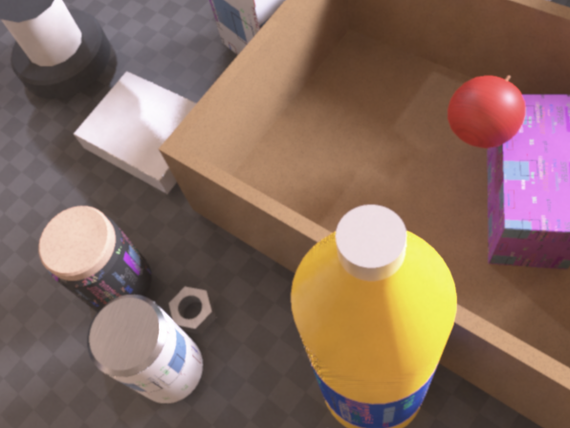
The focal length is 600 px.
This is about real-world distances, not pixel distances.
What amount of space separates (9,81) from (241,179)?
36.4cm

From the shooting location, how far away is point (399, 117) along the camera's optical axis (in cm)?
66.0

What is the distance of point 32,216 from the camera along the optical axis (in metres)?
0.668

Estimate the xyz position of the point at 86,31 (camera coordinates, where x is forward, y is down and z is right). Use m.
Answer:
(0.742, -0.229, -0.249)

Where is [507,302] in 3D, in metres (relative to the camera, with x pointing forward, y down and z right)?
(0.556, 0.079, 0.197)

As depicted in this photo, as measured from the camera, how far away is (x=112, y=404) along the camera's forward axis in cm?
55.9

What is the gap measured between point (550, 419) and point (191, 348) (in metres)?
0.293

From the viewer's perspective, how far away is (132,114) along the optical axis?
2.221ft

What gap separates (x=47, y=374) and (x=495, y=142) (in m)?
0.469

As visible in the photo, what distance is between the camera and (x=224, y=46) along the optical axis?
745mm

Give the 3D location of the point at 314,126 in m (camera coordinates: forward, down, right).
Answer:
(0.669, -0.095, 0.031)

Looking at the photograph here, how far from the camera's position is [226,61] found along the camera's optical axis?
733mm

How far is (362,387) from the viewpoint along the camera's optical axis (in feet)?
1.122

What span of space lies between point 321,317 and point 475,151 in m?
0.382

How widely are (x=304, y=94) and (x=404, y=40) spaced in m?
0.123

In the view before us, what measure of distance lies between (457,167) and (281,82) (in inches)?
7.91

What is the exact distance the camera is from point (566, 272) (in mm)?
562

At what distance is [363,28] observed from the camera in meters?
0.709
